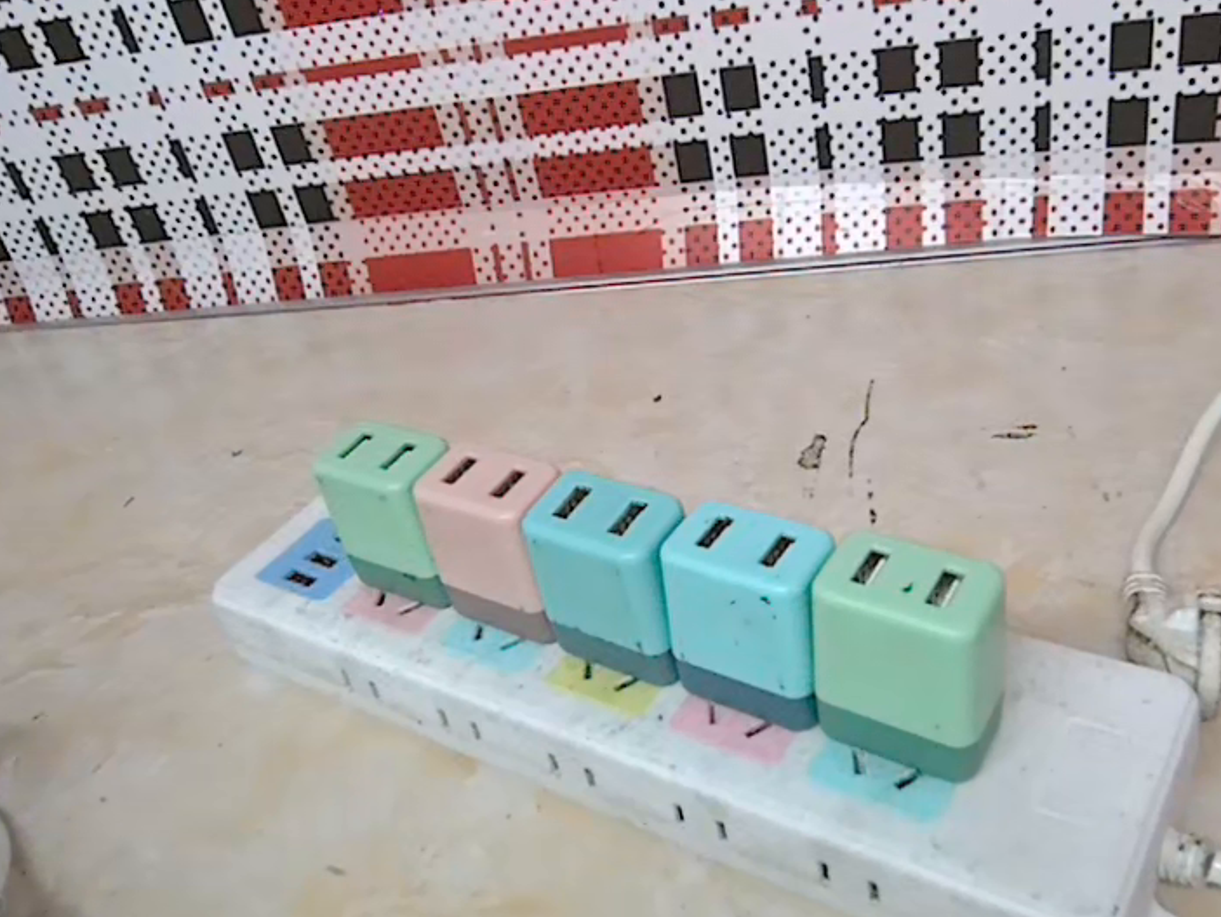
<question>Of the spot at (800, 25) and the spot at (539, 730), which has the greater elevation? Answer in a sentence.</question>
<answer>The spot at (800, 25) is higher.</answer>
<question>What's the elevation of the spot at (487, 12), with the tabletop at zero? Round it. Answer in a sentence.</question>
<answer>It's 5 in up.</answer>
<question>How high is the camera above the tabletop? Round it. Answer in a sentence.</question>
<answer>The camera is at 10 in.</answer>
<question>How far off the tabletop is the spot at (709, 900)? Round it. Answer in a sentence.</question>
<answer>Its height is 0 in.</answer>
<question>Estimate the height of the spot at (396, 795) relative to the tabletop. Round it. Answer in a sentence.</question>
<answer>Its height is 0 in.</answer>
